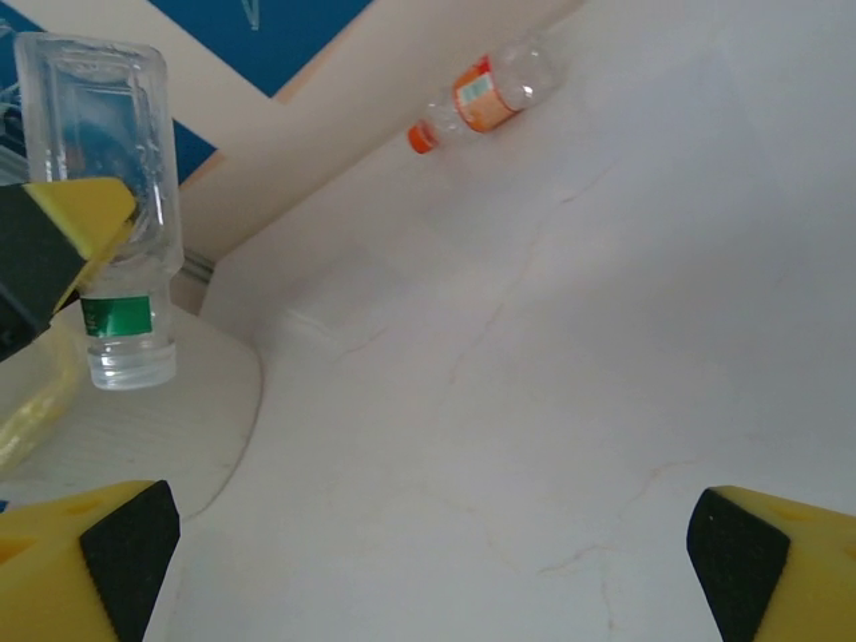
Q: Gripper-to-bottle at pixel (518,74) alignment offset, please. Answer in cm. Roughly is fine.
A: right by 7 cm and up by 6 cm
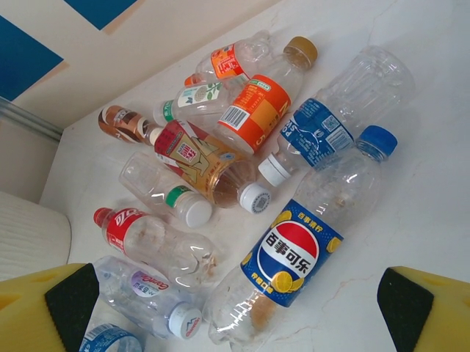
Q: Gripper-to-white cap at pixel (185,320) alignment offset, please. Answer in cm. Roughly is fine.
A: left by 5 cm and down by 19 cm
